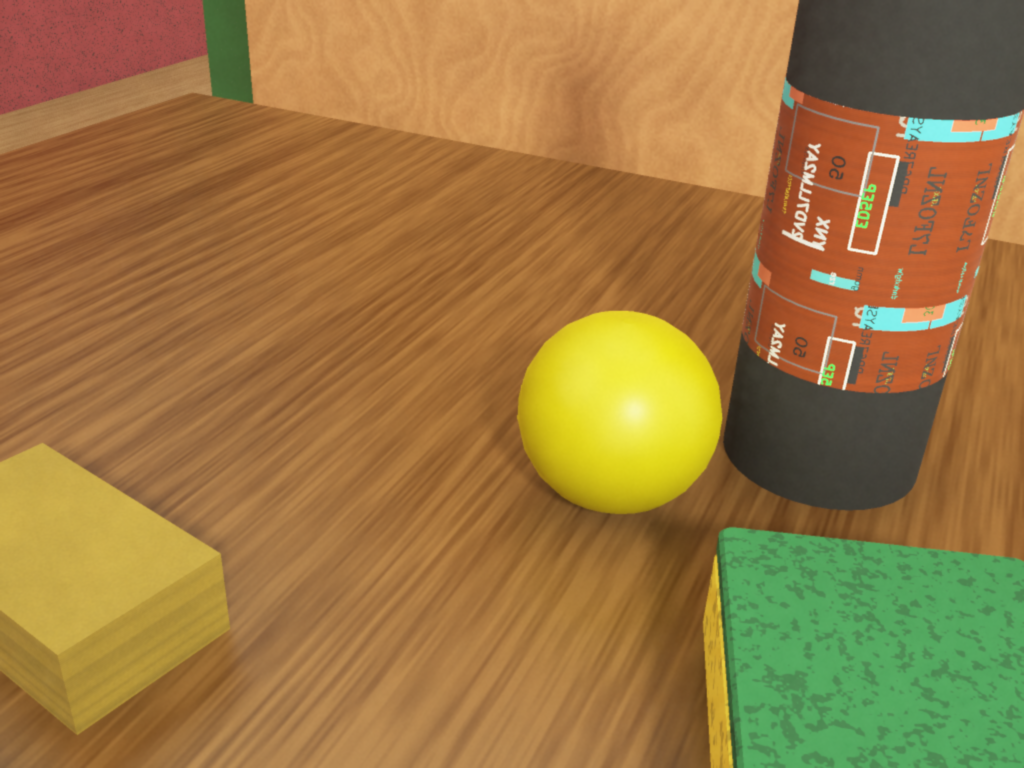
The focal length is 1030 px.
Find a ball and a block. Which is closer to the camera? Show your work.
Ball: at (619, 412), depth ≈ 26.2 cm
Block: at (95, 589), depth ≈ 22.6 cm
Depths: 22.6 < 26.2
Answer: block
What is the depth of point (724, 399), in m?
0.355
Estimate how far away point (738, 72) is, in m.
0.588
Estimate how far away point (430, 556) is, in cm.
27.6
